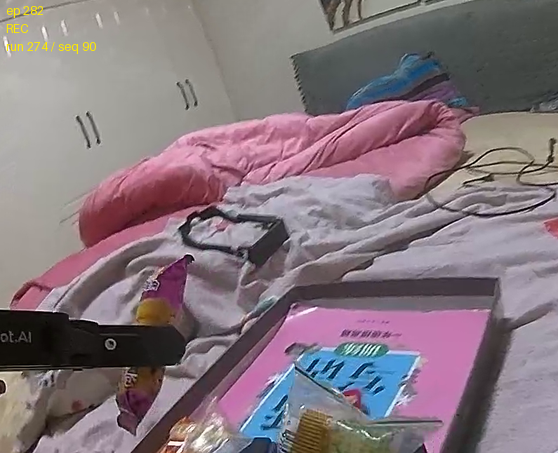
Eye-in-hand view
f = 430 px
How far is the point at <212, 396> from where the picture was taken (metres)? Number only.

0.357

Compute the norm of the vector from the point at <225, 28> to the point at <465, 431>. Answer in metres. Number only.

3.214

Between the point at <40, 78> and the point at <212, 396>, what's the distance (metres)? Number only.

2.505

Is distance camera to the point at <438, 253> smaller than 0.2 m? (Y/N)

N

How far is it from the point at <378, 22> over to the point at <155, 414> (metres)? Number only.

2.460

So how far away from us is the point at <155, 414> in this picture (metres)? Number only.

0.385

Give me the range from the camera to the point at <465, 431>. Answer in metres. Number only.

0.223

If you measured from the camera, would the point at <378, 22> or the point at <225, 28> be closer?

point at <378, 22>

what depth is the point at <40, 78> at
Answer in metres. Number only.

2.167

